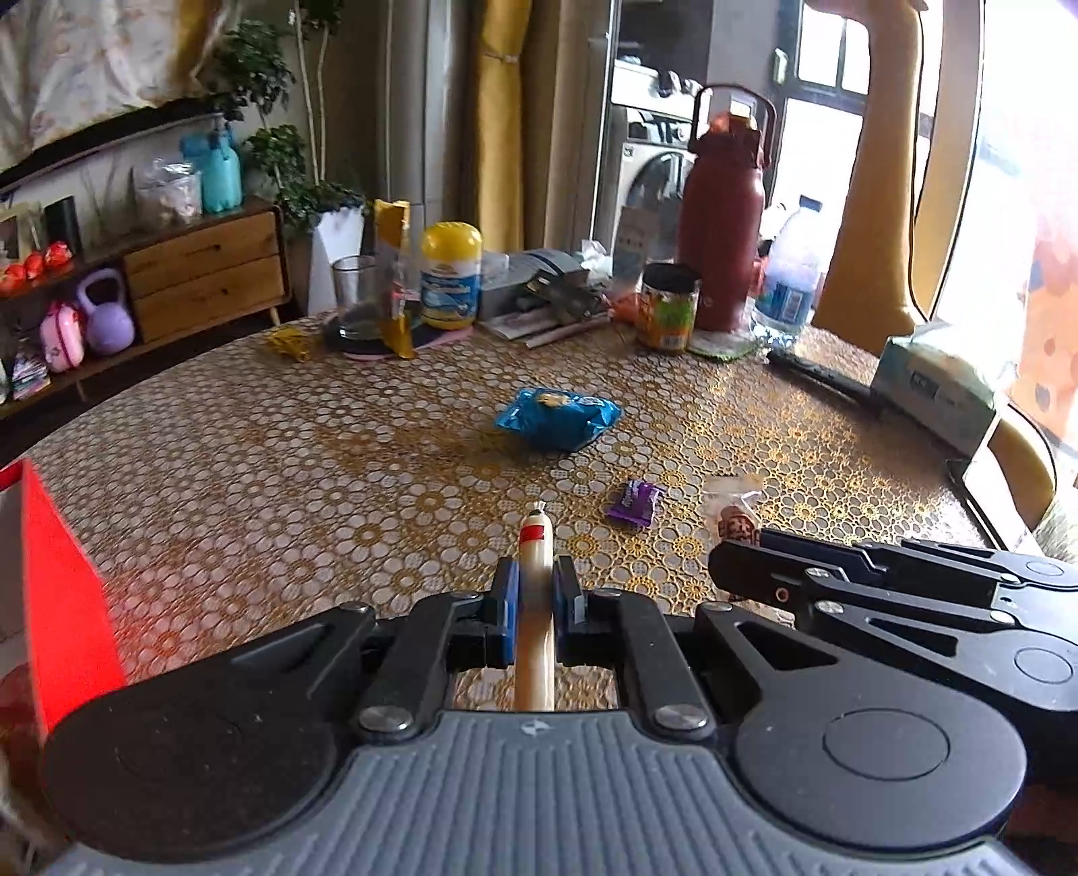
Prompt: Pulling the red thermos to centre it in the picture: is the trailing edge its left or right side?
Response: right

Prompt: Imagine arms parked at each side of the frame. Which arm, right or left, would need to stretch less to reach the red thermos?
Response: right

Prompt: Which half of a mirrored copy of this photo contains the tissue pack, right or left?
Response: left

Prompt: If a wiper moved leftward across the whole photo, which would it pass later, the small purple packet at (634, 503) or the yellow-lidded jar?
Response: the yellow-lidded jar

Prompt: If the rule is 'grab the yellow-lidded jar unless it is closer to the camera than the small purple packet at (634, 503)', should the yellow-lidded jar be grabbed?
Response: yes

